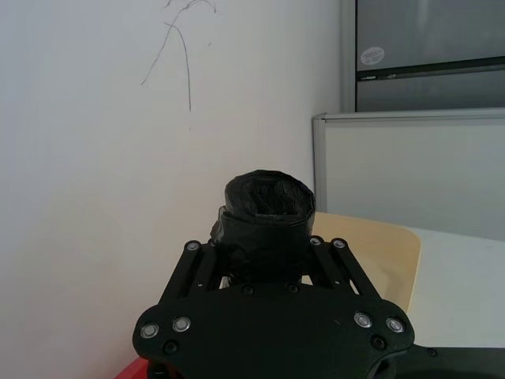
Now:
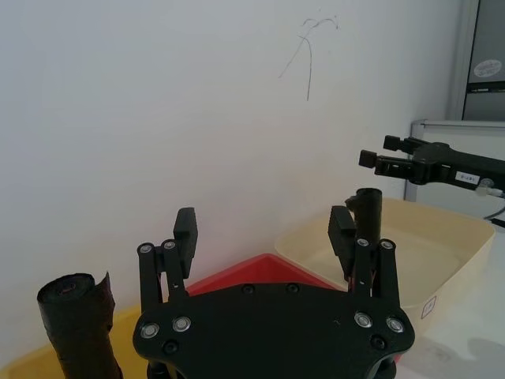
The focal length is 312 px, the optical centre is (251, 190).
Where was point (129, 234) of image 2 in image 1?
out of view
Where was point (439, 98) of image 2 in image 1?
[332, 88]
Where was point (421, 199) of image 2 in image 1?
[333, 200]
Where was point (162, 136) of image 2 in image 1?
out of view
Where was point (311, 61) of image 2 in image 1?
[186, 57]
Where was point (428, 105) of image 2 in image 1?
[325, 97]
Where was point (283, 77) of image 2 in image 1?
[148, 82]
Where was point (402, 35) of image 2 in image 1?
[290, 22]
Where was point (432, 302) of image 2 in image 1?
hidden
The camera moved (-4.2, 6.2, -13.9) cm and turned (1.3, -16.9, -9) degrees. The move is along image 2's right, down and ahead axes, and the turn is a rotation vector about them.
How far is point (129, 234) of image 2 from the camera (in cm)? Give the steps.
Same point in image 1: out of view, so can't triangulate
Depth ~ 40.0 cm
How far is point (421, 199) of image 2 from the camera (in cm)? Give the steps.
Same point in image 1: (333, 200)
Lens distortion: small
Without the rotation = (333, 200) rotated by (-1.3, 16.9, 9) degrees = (439, 231)
Shift in y = 231 - 199 = 32 px
Pixels from centre = 231 - 190 = 41 px
Depth = (focal length * move down - pixels from centre * move ahead) / shift = (312 * 6.2 - 41 * (-13.9)) / 32 = (1934.4 - (-569.9)) / 32 = 2504.3 / 32 = 78.3 cm
